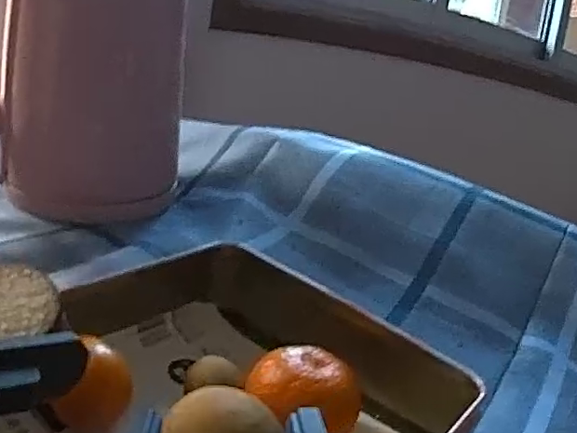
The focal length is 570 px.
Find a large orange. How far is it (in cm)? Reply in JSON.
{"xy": [290, 377], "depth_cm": 21.4}
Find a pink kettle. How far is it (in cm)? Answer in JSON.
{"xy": [84, 116], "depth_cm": 36.7}
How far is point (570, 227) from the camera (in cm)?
35.2
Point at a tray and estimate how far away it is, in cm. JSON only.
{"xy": [424, 402], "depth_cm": 22.7}
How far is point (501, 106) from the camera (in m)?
1.450
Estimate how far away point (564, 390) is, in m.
0.269
